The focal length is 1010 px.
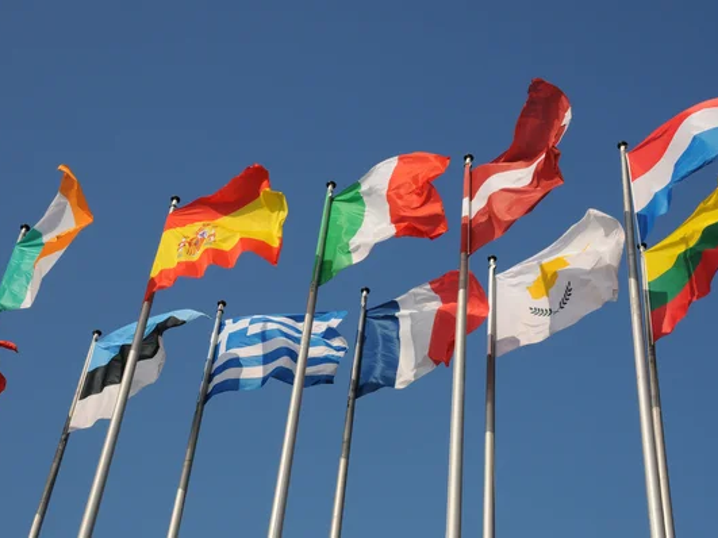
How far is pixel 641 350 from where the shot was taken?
56.1 feet

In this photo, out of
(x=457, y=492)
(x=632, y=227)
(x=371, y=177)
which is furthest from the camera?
(x=371, y=177)

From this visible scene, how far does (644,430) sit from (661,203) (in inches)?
226

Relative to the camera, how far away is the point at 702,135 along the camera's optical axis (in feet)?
66.6

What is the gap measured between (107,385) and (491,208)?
1017 centimetres

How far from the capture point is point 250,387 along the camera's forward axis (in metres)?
23.0

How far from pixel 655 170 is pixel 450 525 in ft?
29.4

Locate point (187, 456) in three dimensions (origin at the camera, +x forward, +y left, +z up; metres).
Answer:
(21.43, 3.64, -3.97)

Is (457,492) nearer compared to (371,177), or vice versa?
(457,492)

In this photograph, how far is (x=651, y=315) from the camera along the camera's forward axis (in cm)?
1977

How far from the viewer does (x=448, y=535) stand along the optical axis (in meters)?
15.3

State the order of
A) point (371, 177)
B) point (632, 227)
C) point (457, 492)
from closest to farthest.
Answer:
1. point (457, 492)
2. point (632, 227)
3. point (371, 177)

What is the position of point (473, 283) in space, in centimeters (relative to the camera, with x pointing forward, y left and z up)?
(2248, -257, -32)

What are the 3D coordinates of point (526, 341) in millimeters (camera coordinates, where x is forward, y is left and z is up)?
(21120, -3524, -1520)

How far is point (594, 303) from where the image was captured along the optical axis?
21.2m

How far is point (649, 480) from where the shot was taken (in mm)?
15557

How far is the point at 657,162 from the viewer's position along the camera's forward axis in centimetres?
2039

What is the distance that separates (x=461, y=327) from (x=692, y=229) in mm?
5955

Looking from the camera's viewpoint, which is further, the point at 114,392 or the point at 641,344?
the point at 114,392

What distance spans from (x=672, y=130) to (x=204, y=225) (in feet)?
33.3

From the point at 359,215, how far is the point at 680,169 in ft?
22.2

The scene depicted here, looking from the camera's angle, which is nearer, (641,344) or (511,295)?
(641,344)

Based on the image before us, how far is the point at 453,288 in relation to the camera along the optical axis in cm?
2286
